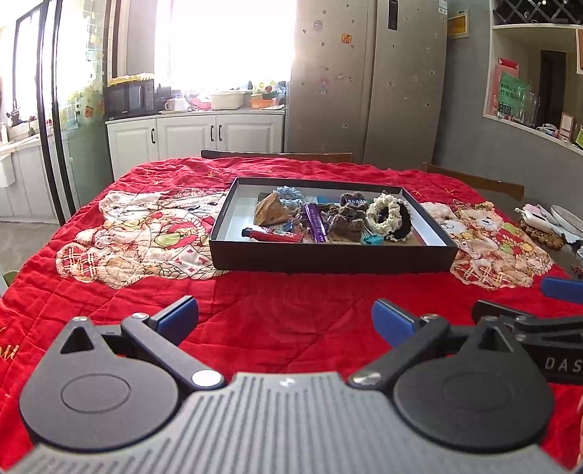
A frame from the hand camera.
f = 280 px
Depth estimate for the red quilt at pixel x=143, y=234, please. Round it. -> about 38 centimetres
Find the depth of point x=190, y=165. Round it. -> about 64 centimetres
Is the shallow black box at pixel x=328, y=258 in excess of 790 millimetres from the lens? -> no
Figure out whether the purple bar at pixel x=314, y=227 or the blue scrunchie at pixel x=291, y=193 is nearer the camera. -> the purple bar
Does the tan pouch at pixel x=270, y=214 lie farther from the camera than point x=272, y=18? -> no
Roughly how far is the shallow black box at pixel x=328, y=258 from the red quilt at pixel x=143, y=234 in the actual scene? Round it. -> about 28 centimetres
